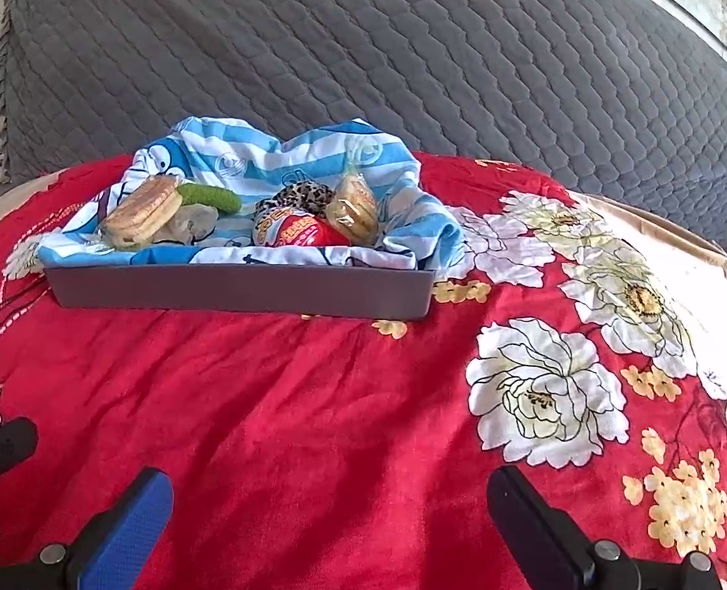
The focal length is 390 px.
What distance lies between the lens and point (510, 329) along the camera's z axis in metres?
0.228

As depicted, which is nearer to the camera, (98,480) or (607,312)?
(98,480)

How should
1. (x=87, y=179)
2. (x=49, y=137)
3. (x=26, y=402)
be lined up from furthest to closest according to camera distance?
(x=49, y=137)
(x=87, y=179)
(x=26, y=402)

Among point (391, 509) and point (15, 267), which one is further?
point (15, 267)

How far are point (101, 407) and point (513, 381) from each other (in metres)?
0.234

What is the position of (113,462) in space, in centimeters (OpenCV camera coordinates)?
(-12.0, 7.6, 14.3)

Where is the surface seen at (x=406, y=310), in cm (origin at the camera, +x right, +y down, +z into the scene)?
(2.7, 0.9, 24.4)

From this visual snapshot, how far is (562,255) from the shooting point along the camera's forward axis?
32.5 centimetres

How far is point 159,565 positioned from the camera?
0.361 feet

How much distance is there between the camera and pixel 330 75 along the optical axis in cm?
58.1

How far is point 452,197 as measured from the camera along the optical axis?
16.52 inches

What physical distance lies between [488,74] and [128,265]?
64.8 centimetres

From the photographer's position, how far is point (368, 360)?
0.700 ft

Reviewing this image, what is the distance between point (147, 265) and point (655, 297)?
1.329 ft

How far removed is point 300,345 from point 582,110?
0.730 m

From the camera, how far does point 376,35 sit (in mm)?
550

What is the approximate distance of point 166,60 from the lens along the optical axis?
531mm

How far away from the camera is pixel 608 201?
64.8 centimetres

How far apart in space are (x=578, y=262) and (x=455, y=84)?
1.440ft

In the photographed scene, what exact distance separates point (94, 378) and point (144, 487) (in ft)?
0.495

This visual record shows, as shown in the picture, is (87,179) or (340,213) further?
(87,179)

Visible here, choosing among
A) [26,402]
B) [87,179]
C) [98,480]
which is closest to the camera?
[98,480]

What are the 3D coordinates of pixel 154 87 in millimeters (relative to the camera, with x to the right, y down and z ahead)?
(-360, -397, 551)
